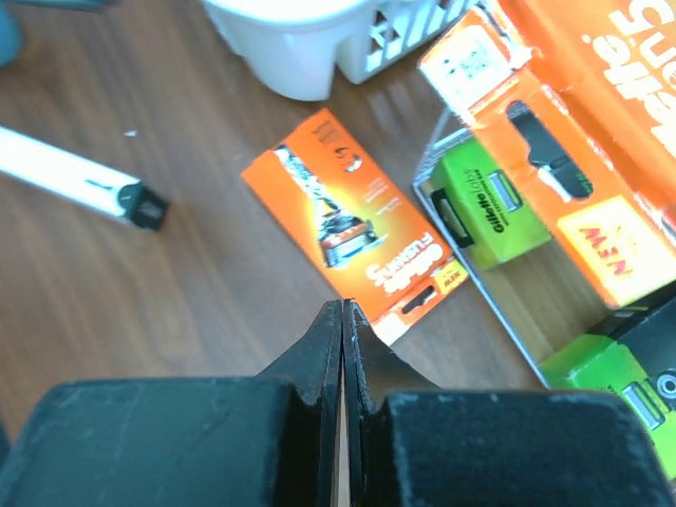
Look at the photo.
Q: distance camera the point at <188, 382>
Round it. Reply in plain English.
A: Close to 3 cm.
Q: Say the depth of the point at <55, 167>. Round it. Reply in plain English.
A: It's 34 cm away.
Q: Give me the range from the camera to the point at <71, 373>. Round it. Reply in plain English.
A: About 37 cm.
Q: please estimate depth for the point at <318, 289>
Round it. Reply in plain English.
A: About 38 cm.
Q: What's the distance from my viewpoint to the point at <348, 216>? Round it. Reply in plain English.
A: Its depth is about 36 cm.
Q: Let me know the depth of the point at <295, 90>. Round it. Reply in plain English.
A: It's 36 cm away.
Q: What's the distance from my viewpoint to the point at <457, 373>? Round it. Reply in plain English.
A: Roughly 36 cm.
